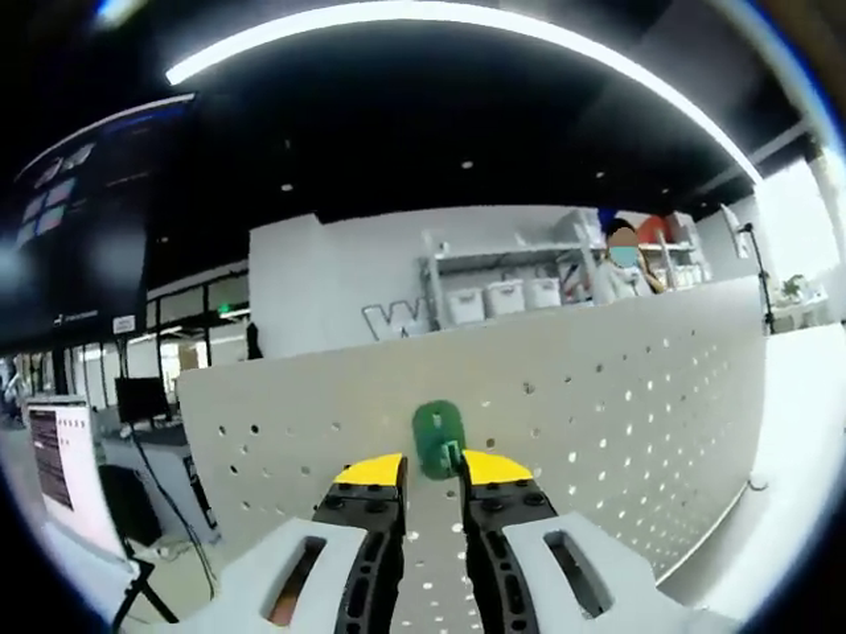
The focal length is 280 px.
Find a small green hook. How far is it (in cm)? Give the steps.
Pixel: (434, 436)
Edge pixels: (415, 444), (464, 436)
Size in the image = √((464 - 415)² + (444 - 436)²) = 50 px
Physical size ≈ 2.5 cm
Depth = focal length · physical size / size in the image = 280 · 2.5 / 50 = 14.0 cm
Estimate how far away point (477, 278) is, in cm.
271.7
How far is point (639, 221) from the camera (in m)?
3.131
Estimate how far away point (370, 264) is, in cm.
266.5
